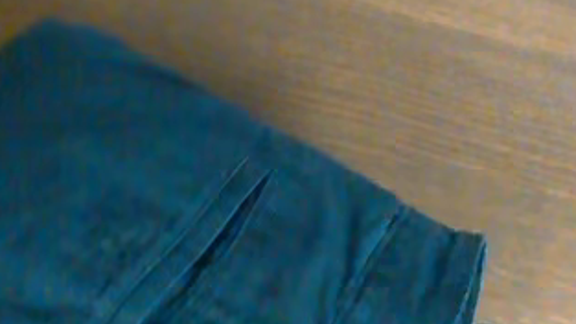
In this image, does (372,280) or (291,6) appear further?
(291,6)

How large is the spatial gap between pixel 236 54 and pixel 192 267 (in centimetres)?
20.3

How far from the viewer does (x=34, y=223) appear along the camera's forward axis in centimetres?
25.6

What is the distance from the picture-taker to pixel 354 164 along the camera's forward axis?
39.3cm

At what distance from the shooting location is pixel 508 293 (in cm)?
36.9

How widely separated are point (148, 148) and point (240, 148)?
0.042m

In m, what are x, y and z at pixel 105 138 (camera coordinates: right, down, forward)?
(-0.083, -0.011, 0.272)

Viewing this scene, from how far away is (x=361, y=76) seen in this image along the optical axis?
1.346 feet

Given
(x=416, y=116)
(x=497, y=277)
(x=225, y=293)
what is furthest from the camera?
(x=416, y=116)

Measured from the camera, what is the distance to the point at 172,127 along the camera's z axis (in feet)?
0.902

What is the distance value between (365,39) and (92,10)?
0.646 feet

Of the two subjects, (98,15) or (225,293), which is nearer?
(225,293)

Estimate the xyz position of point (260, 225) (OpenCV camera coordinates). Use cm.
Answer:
(-1.2, 2.7, 25.8)

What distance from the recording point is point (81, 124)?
0.275 meters

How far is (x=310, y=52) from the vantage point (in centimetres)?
41.6

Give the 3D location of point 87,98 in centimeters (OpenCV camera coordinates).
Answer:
(-9.5, -3.0, 28.1)

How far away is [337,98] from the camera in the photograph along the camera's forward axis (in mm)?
406

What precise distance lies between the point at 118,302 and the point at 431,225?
14.1cm

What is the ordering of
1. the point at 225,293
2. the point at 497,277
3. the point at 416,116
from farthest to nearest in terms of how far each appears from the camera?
1. the point at 416,116
2. the point at 497,277
3. the point at 225,293

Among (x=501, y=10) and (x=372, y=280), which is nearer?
(x=372, y=280)

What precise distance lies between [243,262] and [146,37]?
8.94 inches

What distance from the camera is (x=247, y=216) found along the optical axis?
259mm

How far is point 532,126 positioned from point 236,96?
0.654 ft
